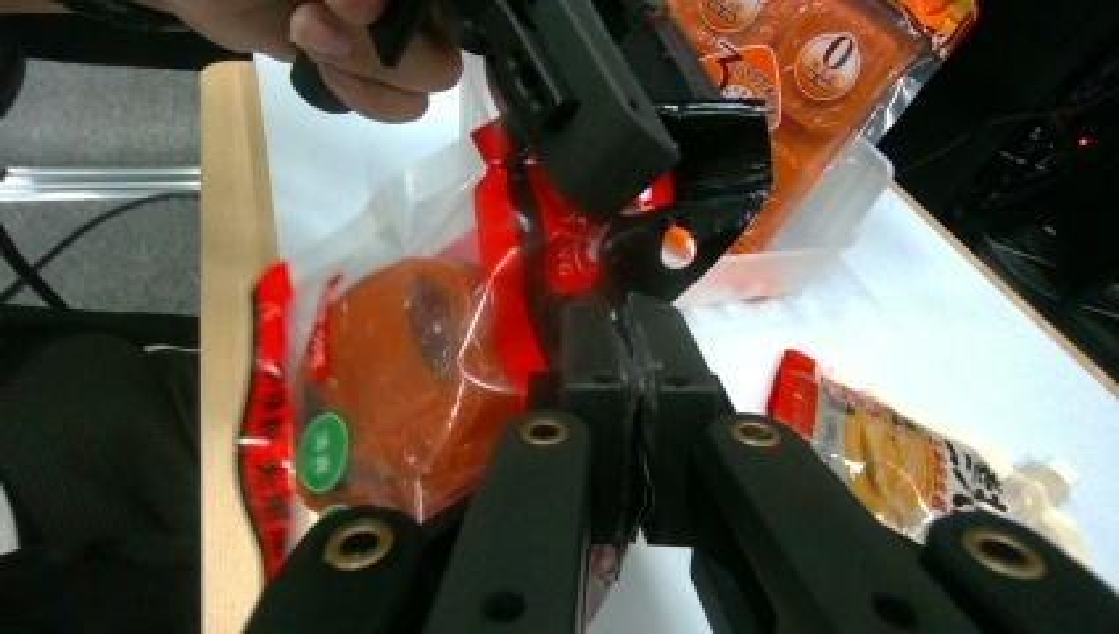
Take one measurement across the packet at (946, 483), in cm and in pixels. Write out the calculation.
Actual size: about 16.7 cm
Edge pixels: (769, 409), (1078, 538)
Size in the image = sqrt((1078 - 769)^2 + (538 - 409)^2) = 335 px
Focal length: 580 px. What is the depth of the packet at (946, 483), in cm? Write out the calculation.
Distance from the camera = focal length * actual size / size in the image = 580 * 16.7 / 335 = 28.9 cm
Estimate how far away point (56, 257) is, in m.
1.05
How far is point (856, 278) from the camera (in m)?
0.41
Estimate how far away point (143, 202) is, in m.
1.18
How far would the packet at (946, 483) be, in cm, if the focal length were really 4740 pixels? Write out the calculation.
Distance from the camera = focal length * actual size / size in the image = 4740 * 16.7 / 335 = 236.3 cm
